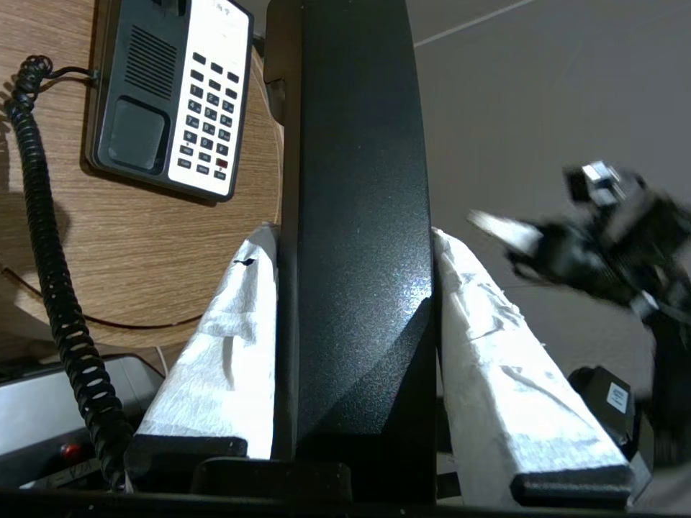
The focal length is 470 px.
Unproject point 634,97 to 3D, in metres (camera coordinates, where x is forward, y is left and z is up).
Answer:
(0.765, -0.450, 0.253)

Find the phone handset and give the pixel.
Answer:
(350, 214)

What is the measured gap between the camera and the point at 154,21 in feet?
1.339

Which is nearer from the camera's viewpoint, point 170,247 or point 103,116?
point 103,116

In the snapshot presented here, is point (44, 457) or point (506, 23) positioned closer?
point (44, 457)

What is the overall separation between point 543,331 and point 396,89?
0.836 metres

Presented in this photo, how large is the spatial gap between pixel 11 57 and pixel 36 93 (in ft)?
0.162

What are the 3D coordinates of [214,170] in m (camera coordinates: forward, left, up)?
(0.470, 0.134, 0.090)

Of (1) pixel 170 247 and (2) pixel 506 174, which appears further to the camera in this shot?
(2) pixel 506 174

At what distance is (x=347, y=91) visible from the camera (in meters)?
0.114

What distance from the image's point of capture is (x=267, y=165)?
589 mm

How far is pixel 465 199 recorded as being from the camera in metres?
0.925

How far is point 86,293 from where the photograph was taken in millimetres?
384

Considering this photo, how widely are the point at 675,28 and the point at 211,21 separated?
2.263 feet

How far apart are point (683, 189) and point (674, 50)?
20.9cm

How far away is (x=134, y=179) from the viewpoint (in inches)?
17.04

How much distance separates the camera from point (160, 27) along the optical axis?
0.413 metres

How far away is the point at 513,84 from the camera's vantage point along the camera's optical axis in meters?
0.869
